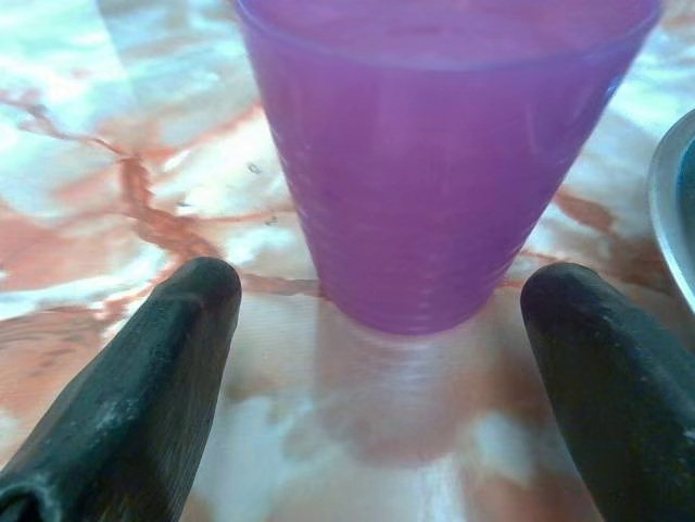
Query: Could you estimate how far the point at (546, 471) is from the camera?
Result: 10 centimetres
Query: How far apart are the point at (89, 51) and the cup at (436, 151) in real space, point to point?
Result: 30 centimetres
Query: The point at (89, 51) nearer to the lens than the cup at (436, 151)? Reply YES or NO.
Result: NO
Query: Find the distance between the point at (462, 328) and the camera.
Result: 12 centimetres
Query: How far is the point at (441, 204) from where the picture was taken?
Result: 7 centimetres
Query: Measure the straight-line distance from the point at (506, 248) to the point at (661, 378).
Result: 4 centimetres
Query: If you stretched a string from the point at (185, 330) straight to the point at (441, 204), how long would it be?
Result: 5 centimetres
